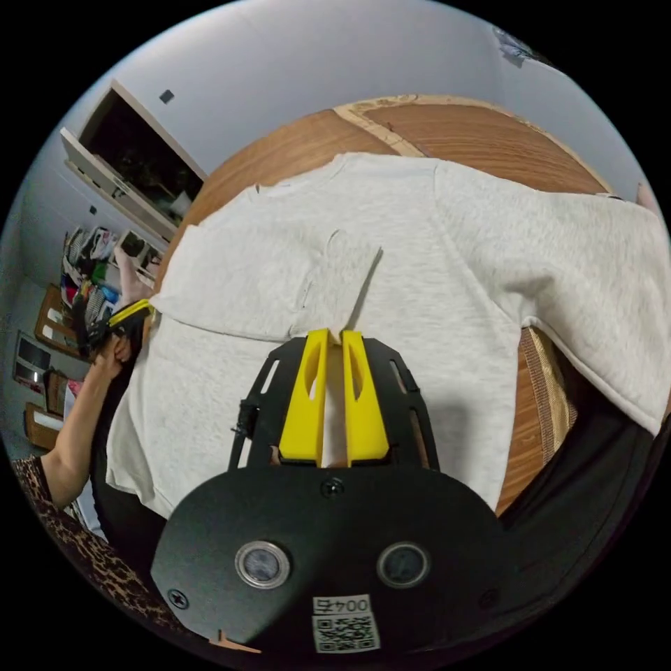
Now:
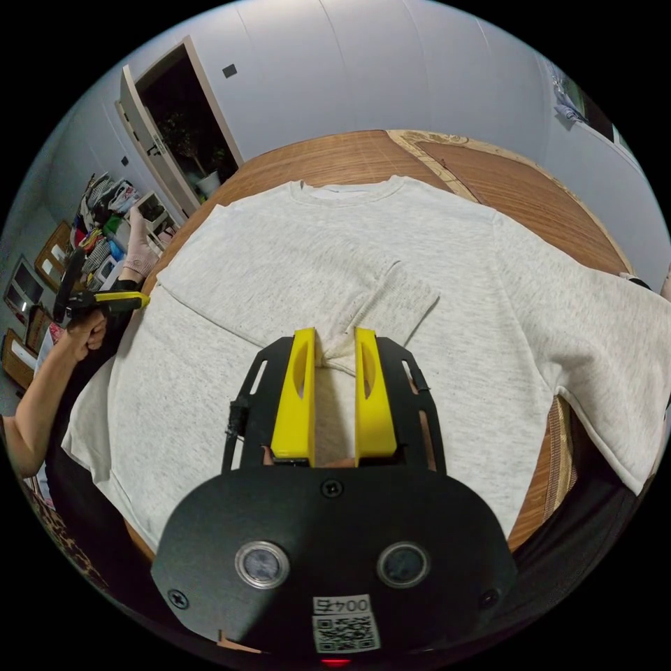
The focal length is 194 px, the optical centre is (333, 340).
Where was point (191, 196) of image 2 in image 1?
[166, 222]
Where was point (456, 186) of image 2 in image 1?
[402, 146]
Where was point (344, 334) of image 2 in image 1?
[303, 309]
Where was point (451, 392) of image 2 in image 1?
[405, 340]
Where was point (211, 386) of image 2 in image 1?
[214, 383]
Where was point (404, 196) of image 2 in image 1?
[348, 172]
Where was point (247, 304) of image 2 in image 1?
[229, 307]
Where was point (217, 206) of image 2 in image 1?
[189, 227]
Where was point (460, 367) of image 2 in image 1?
[412, 316]
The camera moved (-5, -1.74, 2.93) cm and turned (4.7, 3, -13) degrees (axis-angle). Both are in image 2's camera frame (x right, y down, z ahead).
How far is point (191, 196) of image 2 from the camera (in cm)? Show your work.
Same point in image 1: (166, 222)
Lens distortion: too large to triangulate
Depth by eye ≈ 108.8 cm
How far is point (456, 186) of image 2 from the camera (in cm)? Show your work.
Same point in image 1: (402, 146)
Lens distortion: too large to triangulate
Depth by eye ≈ 30.9 cm
